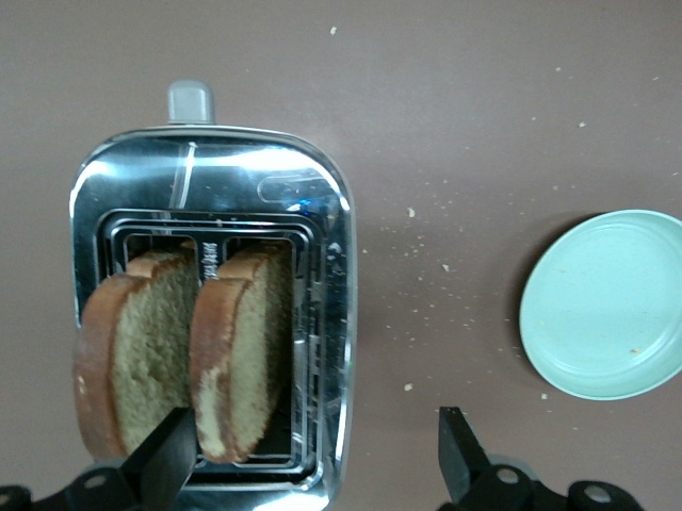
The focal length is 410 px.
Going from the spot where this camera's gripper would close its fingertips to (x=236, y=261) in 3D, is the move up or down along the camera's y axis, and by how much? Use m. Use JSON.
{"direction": "up", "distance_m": 0.061}

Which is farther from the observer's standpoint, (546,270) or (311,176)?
(546,270)

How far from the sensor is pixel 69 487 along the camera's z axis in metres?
0.102

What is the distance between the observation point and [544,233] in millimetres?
410

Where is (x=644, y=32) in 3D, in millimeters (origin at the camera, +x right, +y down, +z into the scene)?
(274, -208, 375)

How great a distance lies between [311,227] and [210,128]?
0.234 ft

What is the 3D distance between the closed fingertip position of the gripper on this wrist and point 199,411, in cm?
5.9

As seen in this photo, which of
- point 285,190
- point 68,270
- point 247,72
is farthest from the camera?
point 68,270

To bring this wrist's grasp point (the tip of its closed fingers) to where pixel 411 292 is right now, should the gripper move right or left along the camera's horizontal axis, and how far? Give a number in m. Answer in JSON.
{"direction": "right", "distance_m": 0.078}

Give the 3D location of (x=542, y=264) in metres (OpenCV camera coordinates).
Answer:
(0.194, 0.005, 0.402)

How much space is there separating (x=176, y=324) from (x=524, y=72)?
36.5cm

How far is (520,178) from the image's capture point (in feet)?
1.304

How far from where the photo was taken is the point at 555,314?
0.423m

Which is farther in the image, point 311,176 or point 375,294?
point 375,294

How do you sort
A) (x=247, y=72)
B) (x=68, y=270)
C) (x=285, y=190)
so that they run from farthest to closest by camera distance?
(x=68, y=270) → (x=247, y=72) → (x=285, y=190)

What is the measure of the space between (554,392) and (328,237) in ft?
1.201

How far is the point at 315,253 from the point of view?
219 millimetres

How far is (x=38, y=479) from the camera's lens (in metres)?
0.441

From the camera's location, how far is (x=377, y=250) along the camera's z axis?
406 mm

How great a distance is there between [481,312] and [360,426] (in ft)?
0.582

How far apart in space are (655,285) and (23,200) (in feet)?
2.045

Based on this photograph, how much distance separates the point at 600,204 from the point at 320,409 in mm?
346

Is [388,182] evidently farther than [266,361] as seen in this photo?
Yes

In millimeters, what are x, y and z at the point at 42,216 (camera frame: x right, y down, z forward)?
(-284, -41, 385)

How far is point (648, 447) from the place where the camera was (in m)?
0.468

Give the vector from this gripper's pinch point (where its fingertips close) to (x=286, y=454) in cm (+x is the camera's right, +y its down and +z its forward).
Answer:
(-2.5, 5.5, 8.4)

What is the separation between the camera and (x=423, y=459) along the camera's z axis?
0.458 meters
